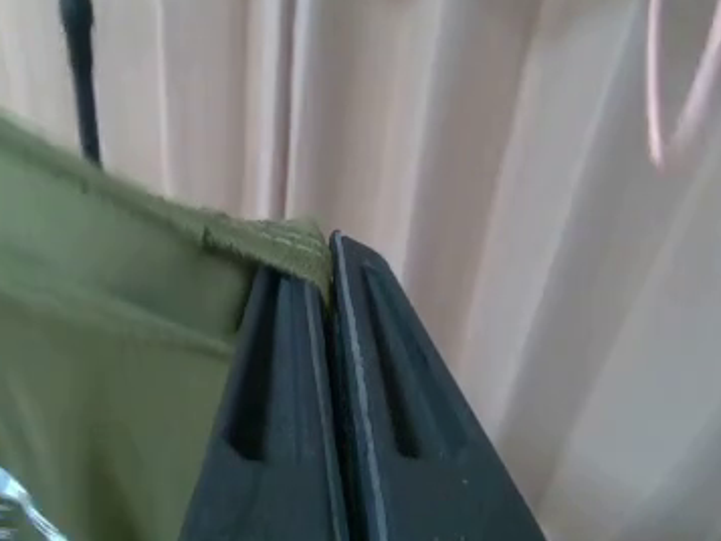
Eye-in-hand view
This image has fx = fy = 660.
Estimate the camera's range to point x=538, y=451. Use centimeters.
99.7 centimeters
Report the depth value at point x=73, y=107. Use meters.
1.004 meters
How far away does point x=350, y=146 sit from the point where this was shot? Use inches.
32.7 inches
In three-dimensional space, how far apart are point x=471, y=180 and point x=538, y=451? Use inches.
17.5 inches
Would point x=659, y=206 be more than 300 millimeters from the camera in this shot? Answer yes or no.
yes
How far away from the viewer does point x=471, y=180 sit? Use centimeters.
78.8 centimeters
